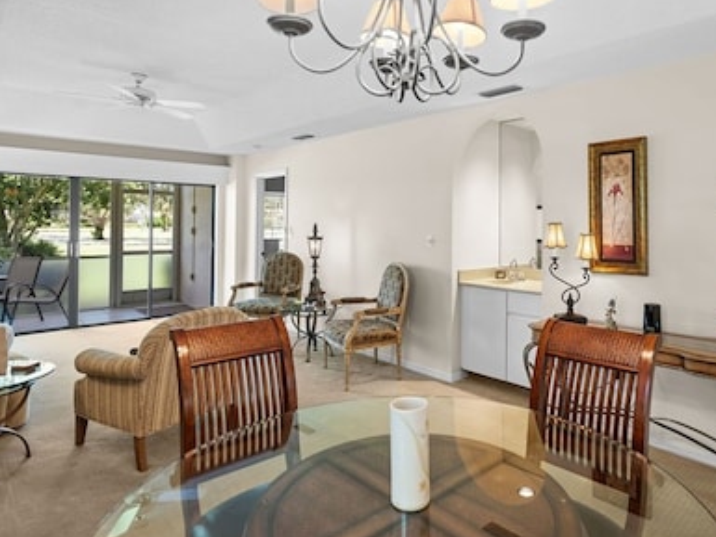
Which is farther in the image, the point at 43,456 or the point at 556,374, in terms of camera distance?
the point at 43,456

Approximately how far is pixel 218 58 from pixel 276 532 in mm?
3538

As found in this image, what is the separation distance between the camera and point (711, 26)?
240cm

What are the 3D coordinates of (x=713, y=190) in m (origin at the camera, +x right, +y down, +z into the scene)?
(2.14, -0.47, 2.80)

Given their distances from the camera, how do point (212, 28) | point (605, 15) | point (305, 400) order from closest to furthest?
point (605, 15) → point (212, 28) → point (305, 400)

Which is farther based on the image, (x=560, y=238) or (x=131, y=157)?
(x=131, y=157)

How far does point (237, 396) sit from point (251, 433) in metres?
0.15

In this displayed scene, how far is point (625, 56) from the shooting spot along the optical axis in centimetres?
289

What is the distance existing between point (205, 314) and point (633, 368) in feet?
7.55

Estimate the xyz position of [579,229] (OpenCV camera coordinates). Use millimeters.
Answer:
(1613, -287, 3519)

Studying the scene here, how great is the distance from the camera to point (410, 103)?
439 cm

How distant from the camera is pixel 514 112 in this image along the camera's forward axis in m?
3.99

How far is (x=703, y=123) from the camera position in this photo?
9.22 ft

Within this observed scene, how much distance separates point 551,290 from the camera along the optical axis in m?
3.77

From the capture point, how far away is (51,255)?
7.28 metres

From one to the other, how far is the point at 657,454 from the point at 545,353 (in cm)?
175

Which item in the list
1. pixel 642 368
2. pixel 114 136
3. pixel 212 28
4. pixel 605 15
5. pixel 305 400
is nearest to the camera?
pixel 642 368

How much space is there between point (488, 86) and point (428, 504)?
127 inches

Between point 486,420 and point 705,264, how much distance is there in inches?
69.9

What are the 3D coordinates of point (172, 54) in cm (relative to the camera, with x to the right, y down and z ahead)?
(-136, -160, 384)

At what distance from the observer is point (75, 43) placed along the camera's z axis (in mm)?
3694

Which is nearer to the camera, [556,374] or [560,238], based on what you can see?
[556,374]

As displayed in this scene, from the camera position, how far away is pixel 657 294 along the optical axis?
3095mm
